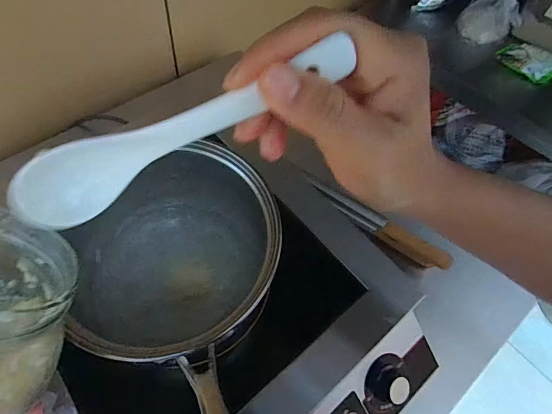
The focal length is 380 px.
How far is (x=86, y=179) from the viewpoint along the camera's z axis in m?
0.179

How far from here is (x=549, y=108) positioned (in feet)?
3.998

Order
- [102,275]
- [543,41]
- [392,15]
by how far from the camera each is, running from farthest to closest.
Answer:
[392,15] > [543,41] > [102,275]

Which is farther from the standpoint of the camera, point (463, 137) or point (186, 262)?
point (463, 137)

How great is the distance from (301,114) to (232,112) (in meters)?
0.033

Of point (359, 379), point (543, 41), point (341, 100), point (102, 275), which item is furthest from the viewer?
point (543, 41)

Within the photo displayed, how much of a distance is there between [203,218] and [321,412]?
24.8cm

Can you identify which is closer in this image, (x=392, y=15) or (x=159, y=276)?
(x=159, y=276)

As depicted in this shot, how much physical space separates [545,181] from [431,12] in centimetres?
60.2

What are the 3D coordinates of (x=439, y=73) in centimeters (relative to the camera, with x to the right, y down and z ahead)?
(51.5, -42.9, 122.0)

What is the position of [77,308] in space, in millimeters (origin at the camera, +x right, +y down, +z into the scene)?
(-202, 102, 376)

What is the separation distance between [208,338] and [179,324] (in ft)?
0.382

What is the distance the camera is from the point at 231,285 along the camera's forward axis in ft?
1.356

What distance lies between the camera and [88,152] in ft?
0.565

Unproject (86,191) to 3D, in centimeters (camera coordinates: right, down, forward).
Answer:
(-9.5, -0.8, 18.2)

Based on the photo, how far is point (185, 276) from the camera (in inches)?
16.38

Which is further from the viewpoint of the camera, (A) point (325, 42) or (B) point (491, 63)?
(B) point (491, 63)

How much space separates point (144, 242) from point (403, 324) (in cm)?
33.6

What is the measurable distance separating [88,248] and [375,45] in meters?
0.369

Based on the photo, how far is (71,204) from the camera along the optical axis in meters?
0.183

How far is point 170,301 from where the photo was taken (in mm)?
401

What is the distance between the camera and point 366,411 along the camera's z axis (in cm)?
45.2

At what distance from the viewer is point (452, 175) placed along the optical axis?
0.198 meters
